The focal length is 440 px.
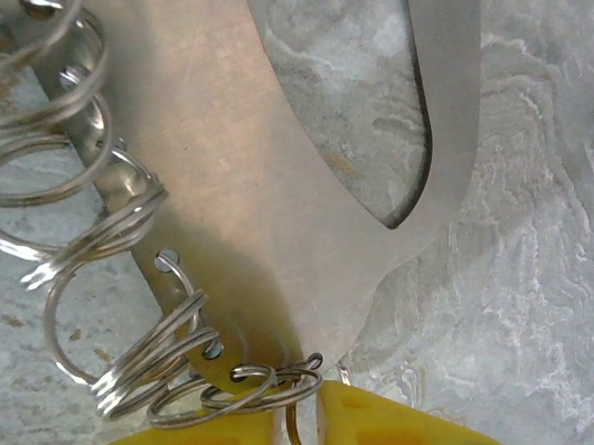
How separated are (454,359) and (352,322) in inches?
1.75

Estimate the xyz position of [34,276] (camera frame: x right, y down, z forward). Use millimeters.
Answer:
(-40, 8, 66)

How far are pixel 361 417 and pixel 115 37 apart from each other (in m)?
0.071

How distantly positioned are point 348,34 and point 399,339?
0.072 meters

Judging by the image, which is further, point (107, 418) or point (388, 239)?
point (388, 239)

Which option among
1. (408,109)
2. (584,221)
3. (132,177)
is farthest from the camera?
(584,221)

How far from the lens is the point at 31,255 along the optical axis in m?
0.065

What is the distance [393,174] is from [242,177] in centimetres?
3.5

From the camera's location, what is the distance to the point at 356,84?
0.084 metres

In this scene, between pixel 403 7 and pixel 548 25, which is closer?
pixel 403 7

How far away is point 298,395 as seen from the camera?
0.083 meters

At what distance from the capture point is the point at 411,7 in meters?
0.085

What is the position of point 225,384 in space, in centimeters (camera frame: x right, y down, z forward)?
(-1.4, 3.2, 8.4)

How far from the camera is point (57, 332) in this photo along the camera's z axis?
70 millimetres

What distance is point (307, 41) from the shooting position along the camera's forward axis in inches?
3.04

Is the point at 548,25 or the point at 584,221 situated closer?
the point at 548,25

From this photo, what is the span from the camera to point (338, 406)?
78 mm

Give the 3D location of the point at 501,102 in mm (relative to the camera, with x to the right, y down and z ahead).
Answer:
(48, -28, 104)

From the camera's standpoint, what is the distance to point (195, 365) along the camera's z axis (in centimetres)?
7.9

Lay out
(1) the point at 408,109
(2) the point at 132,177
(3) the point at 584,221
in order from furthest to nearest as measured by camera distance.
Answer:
(3) the point at 584,221 → (1) the point at 408,109 → (2) the point at 132,177

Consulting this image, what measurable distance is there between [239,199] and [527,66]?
0.256 feet

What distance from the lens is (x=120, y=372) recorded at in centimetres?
7.2

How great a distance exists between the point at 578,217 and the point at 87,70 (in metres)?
0.138
